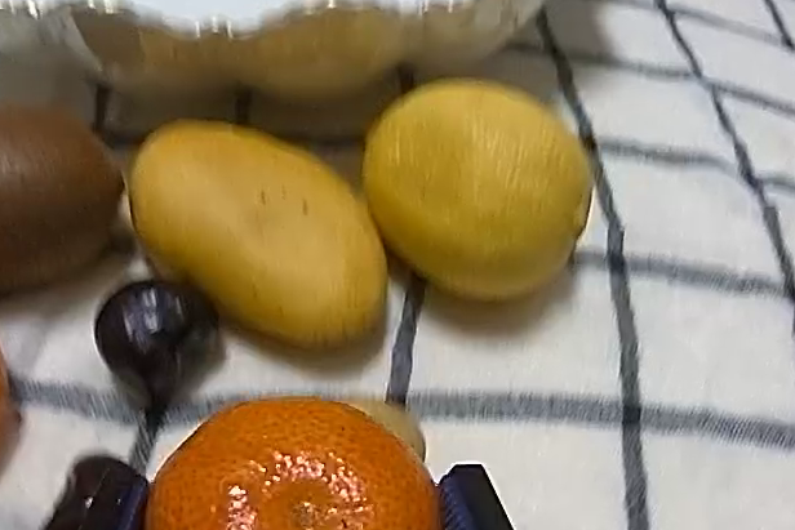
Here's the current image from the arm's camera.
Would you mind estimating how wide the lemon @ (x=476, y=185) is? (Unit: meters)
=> Approximately 0.060 m
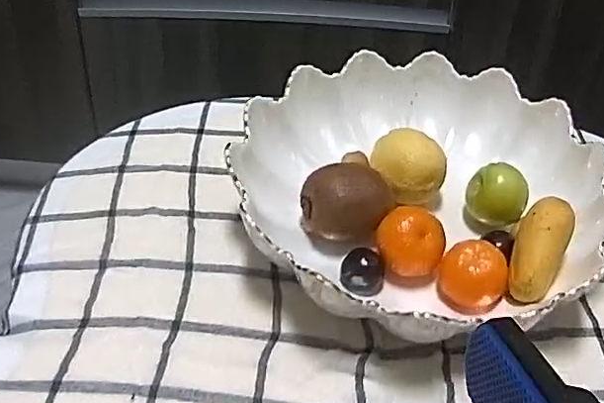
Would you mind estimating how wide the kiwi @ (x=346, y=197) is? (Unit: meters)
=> Approximately 0.064 m
